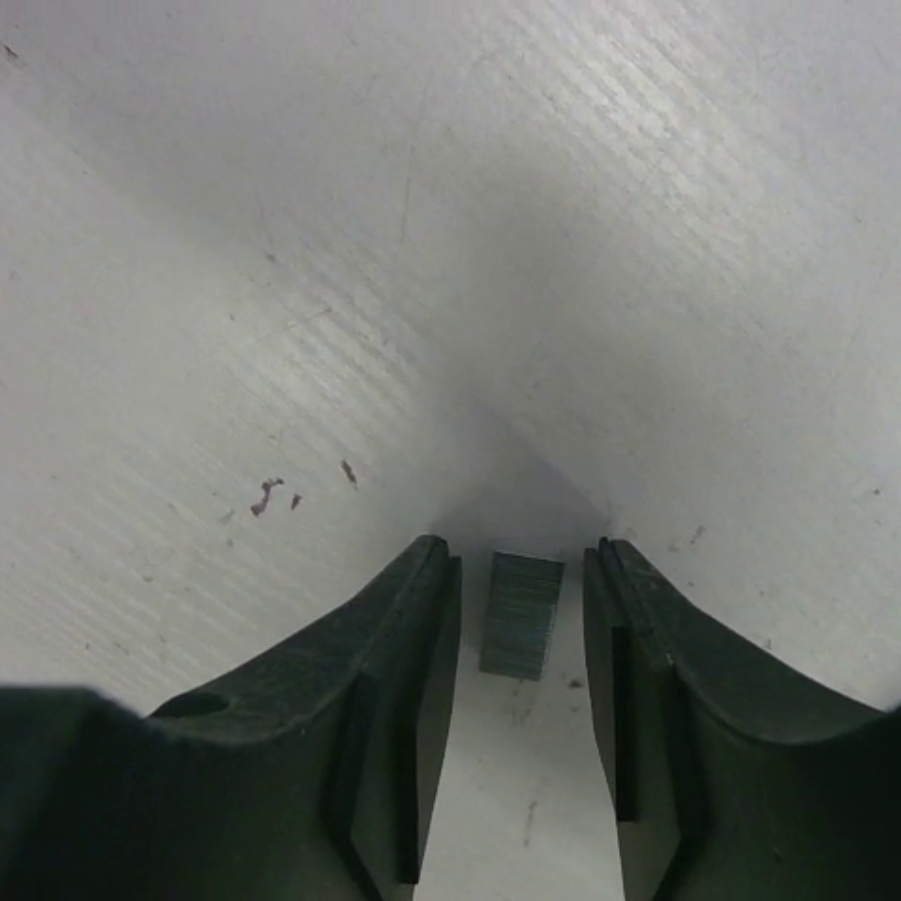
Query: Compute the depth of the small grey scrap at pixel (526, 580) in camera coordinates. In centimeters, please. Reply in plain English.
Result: Looking through the camera, the small grey scrap at pixel (526, 580) is about 15.2 centimeters away.
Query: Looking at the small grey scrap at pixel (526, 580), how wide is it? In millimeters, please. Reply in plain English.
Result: The width of the small grey scrap at pixel (526, 580) is 13 millimeters.
